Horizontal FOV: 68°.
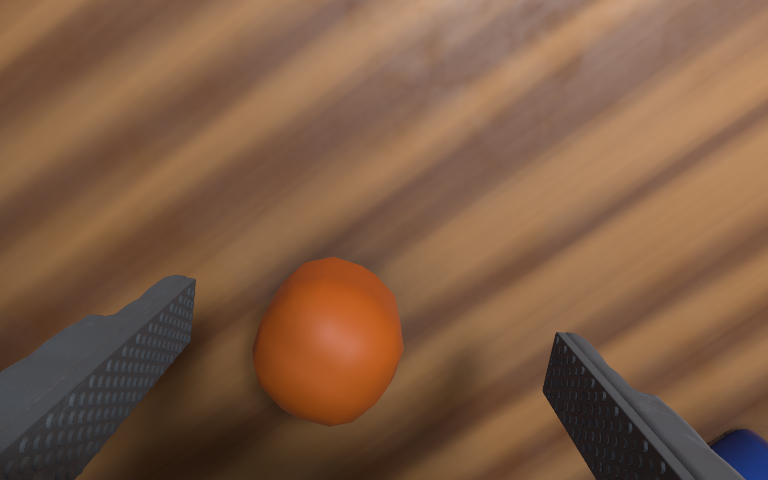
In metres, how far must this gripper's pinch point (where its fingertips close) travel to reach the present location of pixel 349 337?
0.012

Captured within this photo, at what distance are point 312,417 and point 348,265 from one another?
0.068 meters

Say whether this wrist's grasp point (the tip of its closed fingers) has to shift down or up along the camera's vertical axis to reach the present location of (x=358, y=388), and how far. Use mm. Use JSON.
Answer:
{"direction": "down", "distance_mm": 22}

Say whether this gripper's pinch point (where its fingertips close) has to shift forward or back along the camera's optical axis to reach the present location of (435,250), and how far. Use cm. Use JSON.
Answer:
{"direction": "forward", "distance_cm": 8.4}

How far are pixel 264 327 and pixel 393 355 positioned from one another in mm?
52

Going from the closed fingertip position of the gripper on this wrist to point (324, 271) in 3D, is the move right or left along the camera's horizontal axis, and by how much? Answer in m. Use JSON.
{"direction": "left", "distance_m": 0.021}

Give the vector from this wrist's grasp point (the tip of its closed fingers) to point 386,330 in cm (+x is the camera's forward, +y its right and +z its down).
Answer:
(1.7, 0.5, 0.1)

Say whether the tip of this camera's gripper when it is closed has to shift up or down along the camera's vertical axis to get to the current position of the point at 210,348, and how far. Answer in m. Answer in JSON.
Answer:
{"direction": "down", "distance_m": 0.022}

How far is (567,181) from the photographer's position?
284 millimetres

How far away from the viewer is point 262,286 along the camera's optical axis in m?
0.292

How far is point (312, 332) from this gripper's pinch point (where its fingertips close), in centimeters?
2.4

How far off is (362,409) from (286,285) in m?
0.061

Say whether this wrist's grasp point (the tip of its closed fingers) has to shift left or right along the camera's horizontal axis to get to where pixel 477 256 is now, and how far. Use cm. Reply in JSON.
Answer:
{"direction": "right", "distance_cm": 5.1}

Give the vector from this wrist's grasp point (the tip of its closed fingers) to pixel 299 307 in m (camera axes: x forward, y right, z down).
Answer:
(0.011, -0.028, -0.009)

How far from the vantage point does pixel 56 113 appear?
27.3 cm

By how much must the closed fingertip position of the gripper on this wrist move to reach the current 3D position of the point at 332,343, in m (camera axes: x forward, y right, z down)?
(0.006, -0.015, 0.004)

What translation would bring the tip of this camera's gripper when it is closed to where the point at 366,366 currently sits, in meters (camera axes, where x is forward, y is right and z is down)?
(0.010, -0.003, 0.013)

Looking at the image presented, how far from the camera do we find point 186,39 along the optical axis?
0.267 m

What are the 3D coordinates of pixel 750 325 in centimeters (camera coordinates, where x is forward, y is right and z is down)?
(30.1, 19.3, 4.5)

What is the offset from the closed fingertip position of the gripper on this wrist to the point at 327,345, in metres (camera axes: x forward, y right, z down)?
(0.006, -0.017, 0.004)
